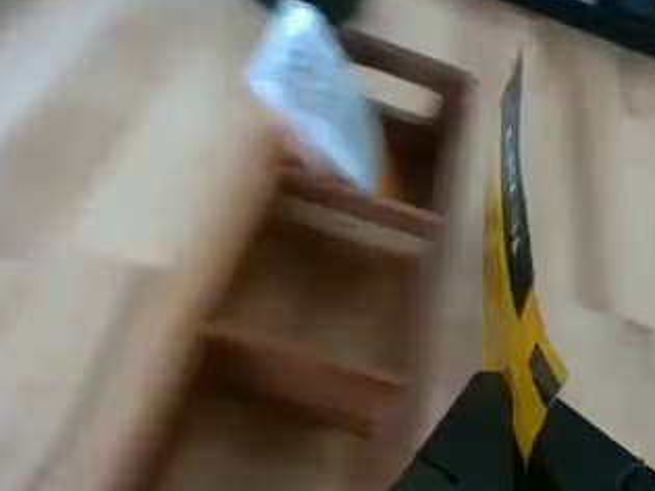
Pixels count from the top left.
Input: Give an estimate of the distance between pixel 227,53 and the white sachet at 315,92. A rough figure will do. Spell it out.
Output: One hundred thirty-seven millimetres
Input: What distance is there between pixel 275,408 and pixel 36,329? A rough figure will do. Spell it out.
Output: Eighty-nine millimetres
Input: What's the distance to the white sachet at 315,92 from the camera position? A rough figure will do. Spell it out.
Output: Two hundred sixty-six millimetres
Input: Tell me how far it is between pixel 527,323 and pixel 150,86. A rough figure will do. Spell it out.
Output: Two hundred ninety-eight millimetres
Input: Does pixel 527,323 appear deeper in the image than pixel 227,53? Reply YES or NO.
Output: NO
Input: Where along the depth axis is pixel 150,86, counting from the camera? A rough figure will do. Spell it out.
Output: Three hundred fifty-six millimetres
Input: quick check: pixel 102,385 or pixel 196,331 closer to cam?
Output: Pixel 196,331
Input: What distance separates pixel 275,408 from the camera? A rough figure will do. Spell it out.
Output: Two hundred forty-one millimetres
